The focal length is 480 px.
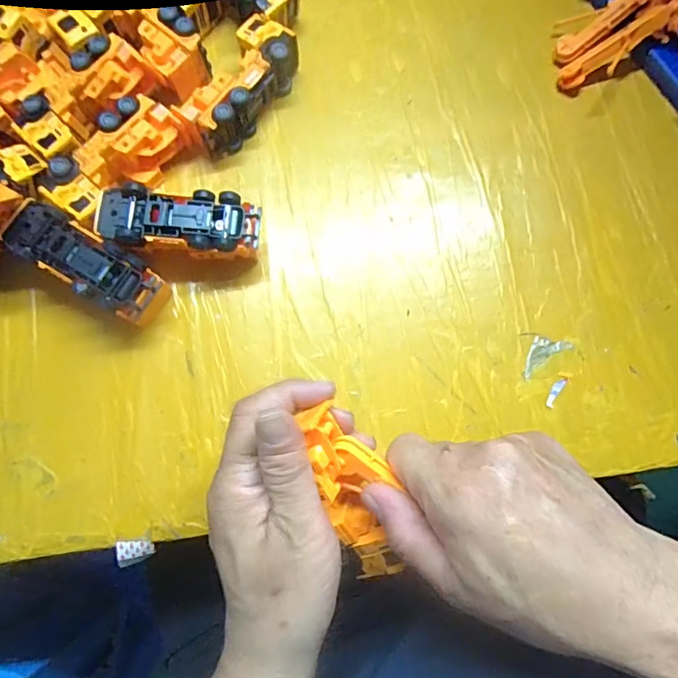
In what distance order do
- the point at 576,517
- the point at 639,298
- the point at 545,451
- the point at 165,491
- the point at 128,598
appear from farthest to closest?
the point at 128,598, the point at 639,298, the point at 165,491, the point at 545,451, the point at 576,517

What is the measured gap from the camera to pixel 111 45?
34.0 centimetres

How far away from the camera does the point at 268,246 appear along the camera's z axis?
0.359 meters

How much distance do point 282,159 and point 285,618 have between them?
306 mm

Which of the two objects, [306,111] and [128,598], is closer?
[306,111]

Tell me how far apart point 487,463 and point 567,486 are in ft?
0.123

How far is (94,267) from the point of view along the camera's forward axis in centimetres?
30.9

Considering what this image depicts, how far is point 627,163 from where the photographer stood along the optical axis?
38.1 cm

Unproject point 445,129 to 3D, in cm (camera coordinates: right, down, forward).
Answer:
(8.4, -16.5, 38.0)

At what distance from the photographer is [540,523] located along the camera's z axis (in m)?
0.202

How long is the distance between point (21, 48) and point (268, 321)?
0.267m

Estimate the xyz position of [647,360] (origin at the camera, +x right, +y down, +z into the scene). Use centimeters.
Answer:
(22.1, 1.5, 34.7)

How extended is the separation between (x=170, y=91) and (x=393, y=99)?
172 mm

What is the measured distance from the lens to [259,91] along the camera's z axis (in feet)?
1.148

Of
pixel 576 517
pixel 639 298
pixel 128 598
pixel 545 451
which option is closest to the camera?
pixel 576 517

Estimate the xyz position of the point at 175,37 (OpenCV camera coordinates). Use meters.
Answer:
(-0.119, -0.220, 0.351)

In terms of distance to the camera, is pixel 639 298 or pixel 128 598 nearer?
pixel 639 298

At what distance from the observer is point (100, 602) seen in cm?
67.7

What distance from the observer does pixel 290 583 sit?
217 millimetres

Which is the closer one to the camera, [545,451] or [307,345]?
[545,451]

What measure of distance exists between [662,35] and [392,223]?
0.857ft

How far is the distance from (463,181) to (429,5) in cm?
16.6

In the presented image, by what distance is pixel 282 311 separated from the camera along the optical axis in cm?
34.9
